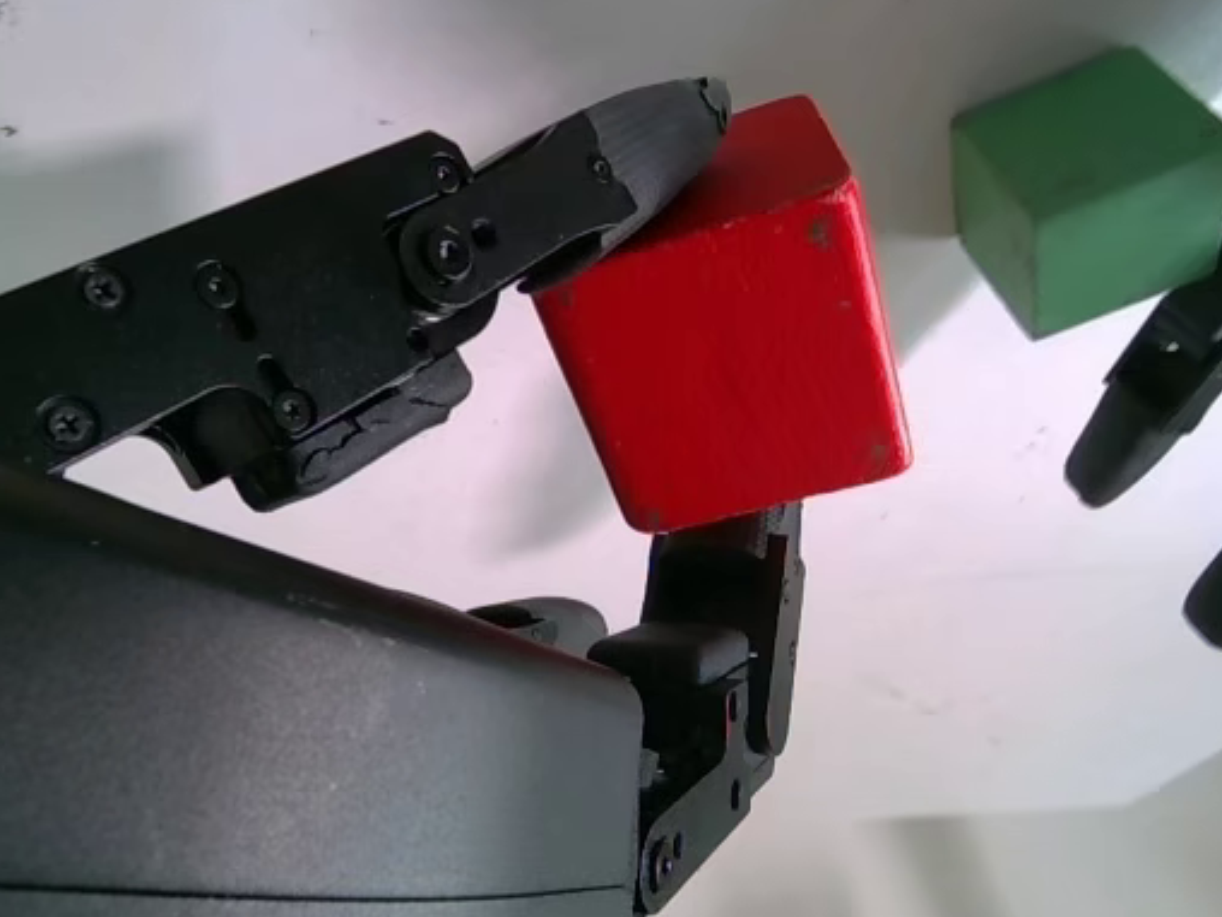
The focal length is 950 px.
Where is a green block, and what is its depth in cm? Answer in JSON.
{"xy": [1090, 174], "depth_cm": 21.6}
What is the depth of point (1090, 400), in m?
0.339
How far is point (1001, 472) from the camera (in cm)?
36.3
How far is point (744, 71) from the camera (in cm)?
22.6
